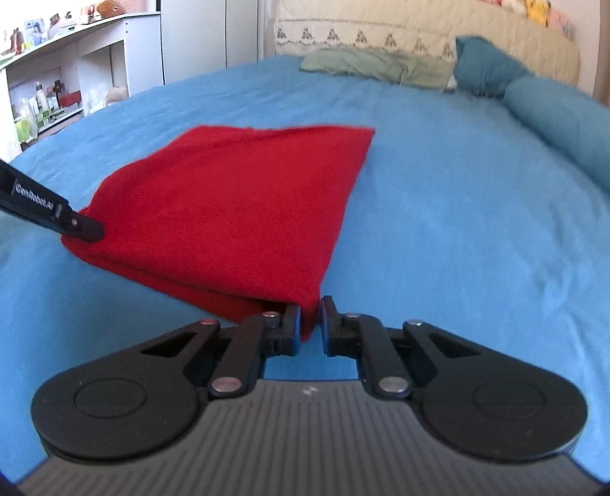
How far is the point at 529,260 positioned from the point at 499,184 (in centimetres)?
14.2

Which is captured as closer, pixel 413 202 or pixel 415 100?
pixel 413 202

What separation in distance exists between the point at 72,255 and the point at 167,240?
100 millimetres

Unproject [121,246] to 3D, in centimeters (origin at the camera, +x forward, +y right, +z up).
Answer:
(16.2, -12.9, -0.4)

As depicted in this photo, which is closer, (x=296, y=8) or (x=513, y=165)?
(x=513, y=165)

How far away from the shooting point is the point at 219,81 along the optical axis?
0.74 metres

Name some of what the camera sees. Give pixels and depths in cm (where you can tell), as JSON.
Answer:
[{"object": "teal pillow", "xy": [487, 64], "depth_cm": 91.5}, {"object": "green pillow", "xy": [374, 66], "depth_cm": 94.5}, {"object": "quilted headboard", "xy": [419, 27], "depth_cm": 104.2}, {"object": "teal bolster", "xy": [561, 118]}, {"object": "garment", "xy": [236, 206], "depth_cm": 18.6}]

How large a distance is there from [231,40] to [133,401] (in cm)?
167.7

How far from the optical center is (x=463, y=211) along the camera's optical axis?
0.23 meters

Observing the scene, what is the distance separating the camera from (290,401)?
0.180ft

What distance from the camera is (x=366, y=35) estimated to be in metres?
1.16

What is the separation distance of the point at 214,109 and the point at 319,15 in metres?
1.22

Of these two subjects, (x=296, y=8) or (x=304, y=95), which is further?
(x=296, y=8)

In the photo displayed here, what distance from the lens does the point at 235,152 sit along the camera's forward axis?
0.24 meters

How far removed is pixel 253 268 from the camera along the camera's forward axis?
14.7cm

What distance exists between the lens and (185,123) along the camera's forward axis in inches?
16.09

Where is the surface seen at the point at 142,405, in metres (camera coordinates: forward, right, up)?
(0.047, -0.038, -0.037)

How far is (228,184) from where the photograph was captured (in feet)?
0.67
